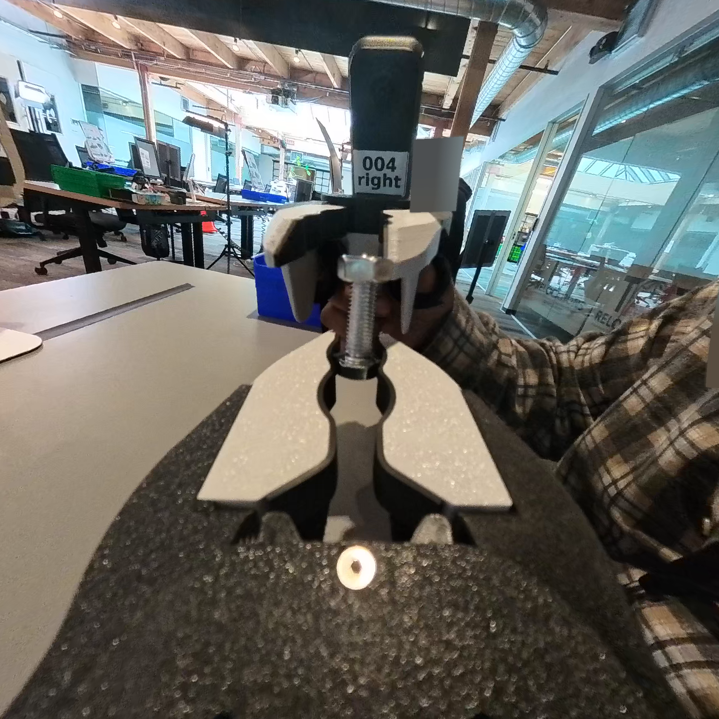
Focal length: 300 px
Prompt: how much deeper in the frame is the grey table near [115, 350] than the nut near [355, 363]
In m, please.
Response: by 0.261 metres

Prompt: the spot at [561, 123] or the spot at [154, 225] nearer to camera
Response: The spot at [154, 225] is nearer the lens.

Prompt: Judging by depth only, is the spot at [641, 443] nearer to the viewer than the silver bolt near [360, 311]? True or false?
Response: false

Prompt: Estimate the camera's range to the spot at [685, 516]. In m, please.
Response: 0.214 metres, roughly.

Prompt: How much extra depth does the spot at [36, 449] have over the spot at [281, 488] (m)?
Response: Looks like 0.169 metres.

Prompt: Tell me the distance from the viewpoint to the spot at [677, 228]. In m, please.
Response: About 2.192 metres.

